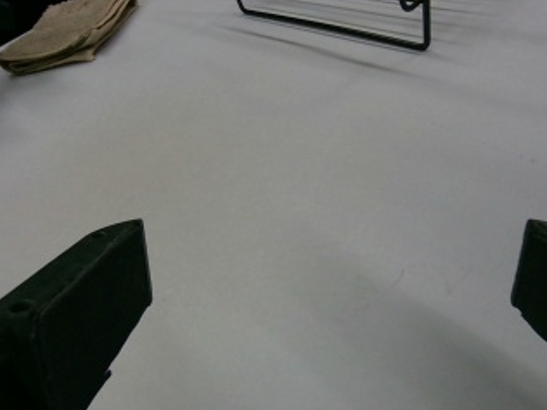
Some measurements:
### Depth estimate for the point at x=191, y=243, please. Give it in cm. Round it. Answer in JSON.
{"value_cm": 19}

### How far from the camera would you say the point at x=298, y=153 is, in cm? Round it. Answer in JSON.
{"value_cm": 21}

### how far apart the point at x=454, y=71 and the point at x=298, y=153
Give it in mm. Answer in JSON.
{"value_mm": 105}

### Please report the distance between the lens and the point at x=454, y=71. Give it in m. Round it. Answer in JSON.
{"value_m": 0.21}

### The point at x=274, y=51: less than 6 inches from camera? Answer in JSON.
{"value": false}

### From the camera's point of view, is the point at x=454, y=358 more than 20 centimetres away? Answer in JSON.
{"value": false}

